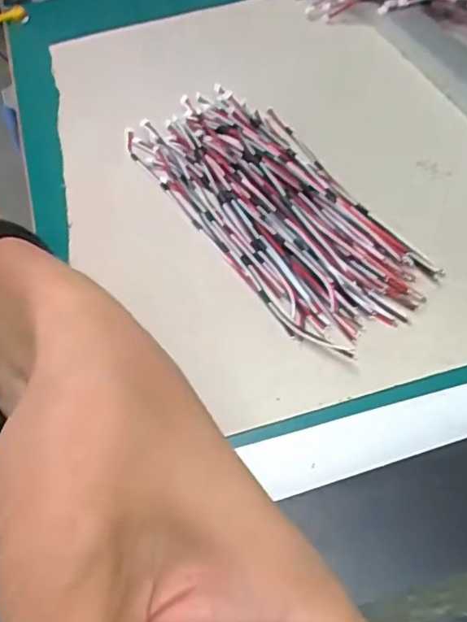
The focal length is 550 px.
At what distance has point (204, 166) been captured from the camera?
1.247 ft

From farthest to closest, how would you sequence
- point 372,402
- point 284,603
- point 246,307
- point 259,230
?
1. point 259,230
2. point 246,307
3. point 372,402
4. point 284,603

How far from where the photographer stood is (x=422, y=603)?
0.588ft

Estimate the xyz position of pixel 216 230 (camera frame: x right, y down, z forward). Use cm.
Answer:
(-1.1, -5.1, 34.8)

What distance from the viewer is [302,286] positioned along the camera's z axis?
308 millimetres

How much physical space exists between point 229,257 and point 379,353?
108mm

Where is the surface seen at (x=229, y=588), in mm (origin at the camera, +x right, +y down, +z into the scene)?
(-1, 56, 112)

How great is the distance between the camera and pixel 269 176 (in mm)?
366

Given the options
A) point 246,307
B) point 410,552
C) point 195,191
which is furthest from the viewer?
point 195,191

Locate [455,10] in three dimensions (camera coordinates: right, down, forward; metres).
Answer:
(0.199, -0.271, 0.492)

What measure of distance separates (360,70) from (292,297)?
1.183ft

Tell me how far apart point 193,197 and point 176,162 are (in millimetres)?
41

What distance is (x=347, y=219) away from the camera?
331 mm

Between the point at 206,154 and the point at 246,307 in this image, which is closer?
the point at 246,307

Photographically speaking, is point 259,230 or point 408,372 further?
point 259,230

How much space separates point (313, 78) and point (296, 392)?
0.46m

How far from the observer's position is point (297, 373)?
27.0cm

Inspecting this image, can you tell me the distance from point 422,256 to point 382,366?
7.6 cm

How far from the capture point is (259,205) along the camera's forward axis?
0.35 m

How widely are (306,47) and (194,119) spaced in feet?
0.64

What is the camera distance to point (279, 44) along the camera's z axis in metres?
0.54

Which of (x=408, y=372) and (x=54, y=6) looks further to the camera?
(x=54, y=6)

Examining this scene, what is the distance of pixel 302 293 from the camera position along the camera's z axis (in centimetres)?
30.6
